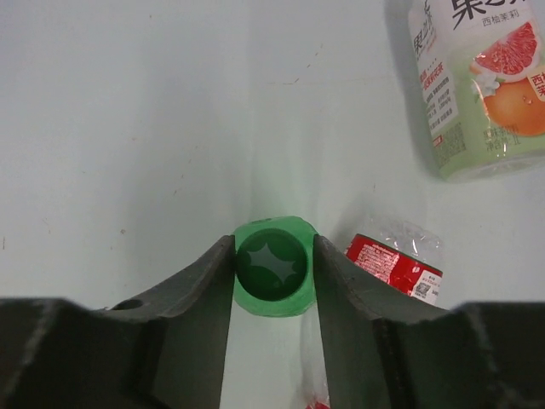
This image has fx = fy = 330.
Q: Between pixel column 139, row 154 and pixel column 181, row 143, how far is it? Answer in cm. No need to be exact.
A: 4 centimetres
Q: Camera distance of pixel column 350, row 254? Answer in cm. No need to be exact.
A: 25 centimetres
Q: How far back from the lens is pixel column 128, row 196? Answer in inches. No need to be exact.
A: 12 inches
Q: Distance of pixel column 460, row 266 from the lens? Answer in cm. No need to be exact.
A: 29 centimetres
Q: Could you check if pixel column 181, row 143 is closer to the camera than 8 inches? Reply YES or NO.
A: NO
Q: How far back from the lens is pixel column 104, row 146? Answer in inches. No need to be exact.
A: 12 inches
